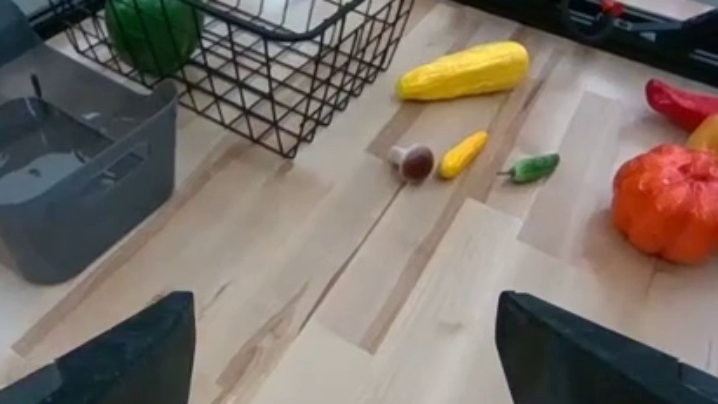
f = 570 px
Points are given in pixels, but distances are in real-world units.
Estimate the distance that separates point (14, 6) and point (687, 56). About 0.600 metres
Estimate the distance that separates point (297, 354) and point (352, 70). About 0.290 metres
Estimate the distance that separates point (338, 361) and point (525, 307). About 0.238 metres
